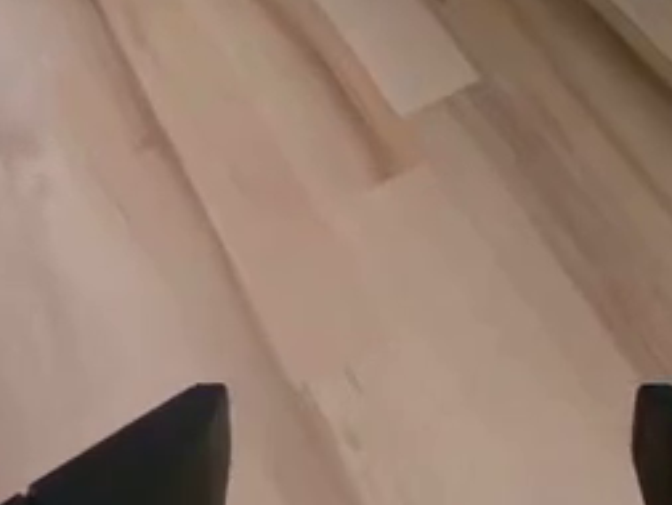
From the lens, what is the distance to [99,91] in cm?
40.6

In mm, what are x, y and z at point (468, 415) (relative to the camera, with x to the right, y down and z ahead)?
(48, 59, 307)

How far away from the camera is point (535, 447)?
29.8 cm

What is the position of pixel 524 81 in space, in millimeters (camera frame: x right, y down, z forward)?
(83, -75, 379)

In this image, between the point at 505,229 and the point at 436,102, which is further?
the point at 436,102

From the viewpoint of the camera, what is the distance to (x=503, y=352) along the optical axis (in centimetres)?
31.7

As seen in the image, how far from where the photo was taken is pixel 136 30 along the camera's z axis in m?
0.42

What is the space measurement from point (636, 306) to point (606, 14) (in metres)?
0.12

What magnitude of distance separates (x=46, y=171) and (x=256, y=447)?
0.539ft

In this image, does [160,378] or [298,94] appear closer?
[160,378]

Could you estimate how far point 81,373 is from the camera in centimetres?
33.4

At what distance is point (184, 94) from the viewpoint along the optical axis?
399 mm

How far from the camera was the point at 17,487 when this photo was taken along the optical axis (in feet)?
1.03

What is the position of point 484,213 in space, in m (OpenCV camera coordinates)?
(0.060, -0.015, 0.347)

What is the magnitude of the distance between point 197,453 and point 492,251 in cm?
26.1

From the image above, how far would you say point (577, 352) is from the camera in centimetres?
31.3

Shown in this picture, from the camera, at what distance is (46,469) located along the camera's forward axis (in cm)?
31.6

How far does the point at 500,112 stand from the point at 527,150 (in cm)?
2.3

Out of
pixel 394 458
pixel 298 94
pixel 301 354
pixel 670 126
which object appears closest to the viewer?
pixel 394 458

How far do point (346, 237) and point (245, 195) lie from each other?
4.9 centimetres

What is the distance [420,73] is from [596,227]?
4.25 inches

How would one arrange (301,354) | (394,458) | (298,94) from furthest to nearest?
1. (298,94)
2. (301,354)
3. (394,458)

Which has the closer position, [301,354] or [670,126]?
[301,354]
